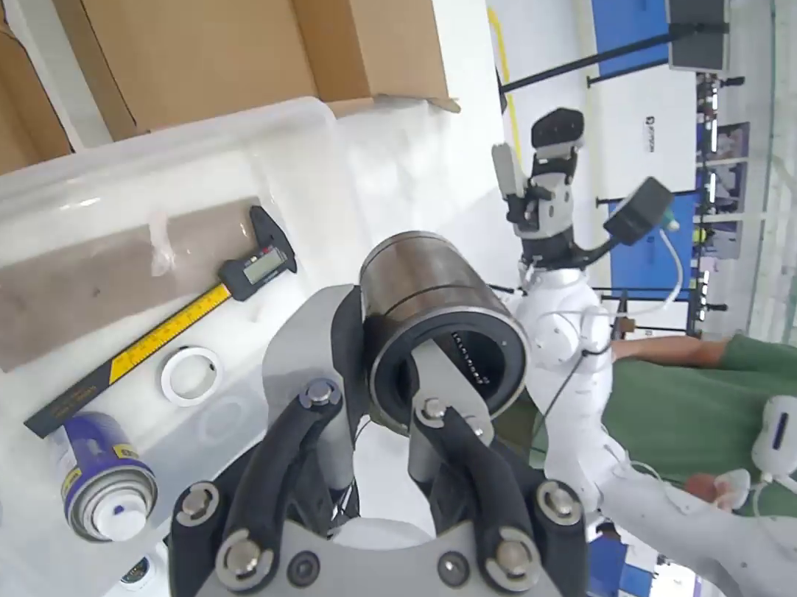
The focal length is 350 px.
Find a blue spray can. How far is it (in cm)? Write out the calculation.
Location: (103, 482)
Endpoints: (66, 477), (154, 477)
Size in the image = 154 - 66 = 88 px
True size ≈ 4.3 cm
Depth = focal length * true size / size in the image = 350 * 4.3 / 88 = 17.1 cm
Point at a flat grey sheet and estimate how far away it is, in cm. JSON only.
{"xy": [78, 291], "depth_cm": 22.9}
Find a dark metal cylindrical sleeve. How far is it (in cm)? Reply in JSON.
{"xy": [437, 327], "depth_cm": 11.3}
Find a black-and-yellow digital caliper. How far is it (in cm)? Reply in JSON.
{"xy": [165, 330], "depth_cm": 26.8}
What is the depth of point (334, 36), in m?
0.318
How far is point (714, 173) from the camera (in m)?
4.125
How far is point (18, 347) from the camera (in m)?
0.207
